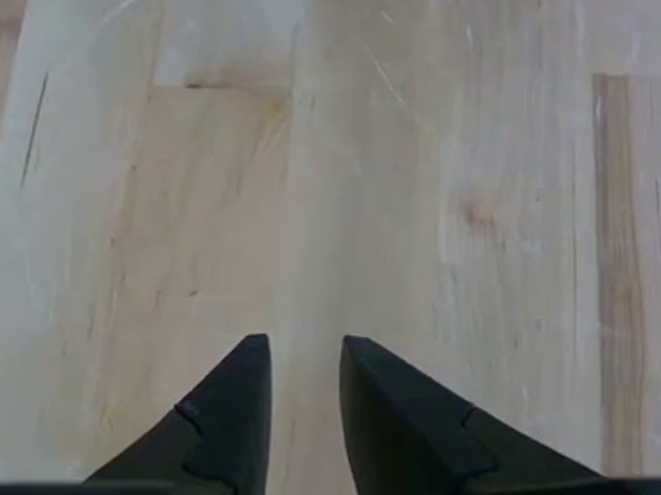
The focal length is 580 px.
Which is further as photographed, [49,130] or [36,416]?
[49,130]

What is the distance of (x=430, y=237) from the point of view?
169 mm

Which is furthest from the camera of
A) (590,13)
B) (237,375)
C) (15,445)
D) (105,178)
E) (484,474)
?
(590,13)

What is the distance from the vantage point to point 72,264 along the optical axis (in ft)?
0.527

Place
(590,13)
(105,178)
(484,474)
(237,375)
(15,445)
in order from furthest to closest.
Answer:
(590,13) > (105,178) > (15,445) > (237,375) > (484,474)

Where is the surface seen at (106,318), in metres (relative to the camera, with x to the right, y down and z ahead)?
(-0.063, 0.020, 0.158)

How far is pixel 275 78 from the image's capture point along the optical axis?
0.179 metres

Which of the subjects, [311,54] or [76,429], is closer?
[76,429]

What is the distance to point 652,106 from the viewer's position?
0.182 meters

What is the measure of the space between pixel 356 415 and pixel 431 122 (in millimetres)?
107

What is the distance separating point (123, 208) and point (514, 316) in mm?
114

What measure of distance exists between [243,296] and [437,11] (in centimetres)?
10.6

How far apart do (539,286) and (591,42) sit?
78mm

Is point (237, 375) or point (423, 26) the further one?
point (423, 26)

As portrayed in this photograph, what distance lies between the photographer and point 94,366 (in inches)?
6.06

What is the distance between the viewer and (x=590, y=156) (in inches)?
6.98

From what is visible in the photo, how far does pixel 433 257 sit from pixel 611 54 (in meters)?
0.083

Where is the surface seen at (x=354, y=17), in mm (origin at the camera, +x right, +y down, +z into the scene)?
(7, -71, 185)

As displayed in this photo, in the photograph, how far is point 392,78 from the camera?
0.593 ft

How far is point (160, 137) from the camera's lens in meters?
0.172

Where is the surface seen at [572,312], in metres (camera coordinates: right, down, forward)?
(0.064, 0.018, 0.165)

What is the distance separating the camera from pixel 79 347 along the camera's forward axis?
15.5cm

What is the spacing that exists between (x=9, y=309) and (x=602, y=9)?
197 mm
